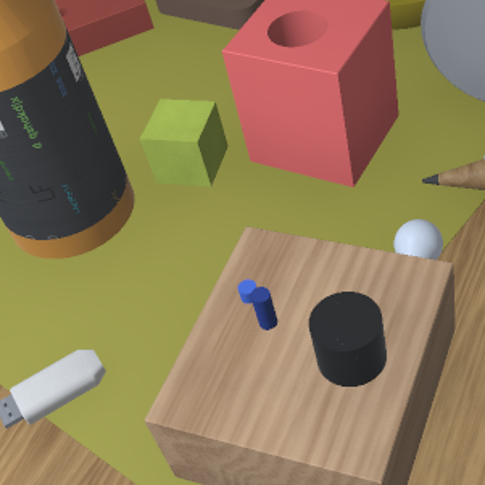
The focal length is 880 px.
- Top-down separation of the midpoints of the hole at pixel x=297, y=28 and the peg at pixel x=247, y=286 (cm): 15cm
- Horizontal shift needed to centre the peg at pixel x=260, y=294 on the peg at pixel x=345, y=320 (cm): 4cm
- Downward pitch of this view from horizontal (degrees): 46°
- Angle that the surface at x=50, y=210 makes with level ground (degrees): 90°
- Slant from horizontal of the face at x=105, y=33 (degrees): 90°
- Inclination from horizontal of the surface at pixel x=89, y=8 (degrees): 0°
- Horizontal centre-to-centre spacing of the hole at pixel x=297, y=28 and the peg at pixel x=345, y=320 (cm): 18cm
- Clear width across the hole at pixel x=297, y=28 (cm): 3cm
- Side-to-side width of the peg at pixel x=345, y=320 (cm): 3cm
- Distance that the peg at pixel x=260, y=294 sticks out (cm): 2cm
